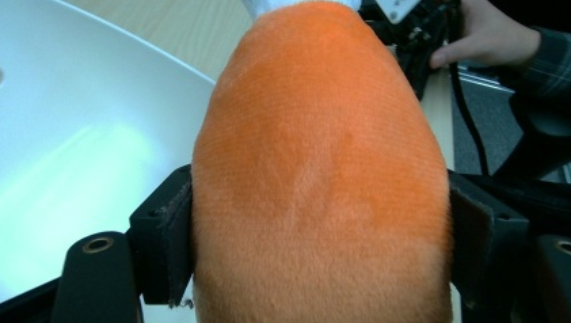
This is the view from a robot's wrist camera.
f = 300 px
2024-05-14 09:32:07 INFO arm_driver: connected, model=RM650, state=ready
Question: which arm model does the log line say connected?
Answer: RM650

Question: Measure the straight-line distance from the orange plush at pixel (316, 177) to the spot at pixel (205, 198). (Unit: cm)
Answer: 3.0

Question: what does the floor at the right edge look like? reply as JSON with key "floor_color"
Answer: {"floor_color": "dark grey"}

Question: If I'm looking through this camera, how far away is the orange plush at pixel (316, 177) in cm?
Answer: 6.4

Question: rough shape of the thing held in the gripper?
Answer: rounded, narrower at the top

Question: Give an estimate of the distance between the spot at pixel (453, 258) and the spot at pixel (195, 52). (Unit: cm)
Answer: 39.2

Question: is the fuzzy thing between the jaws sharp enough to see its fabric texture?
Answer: yes, texture is visible

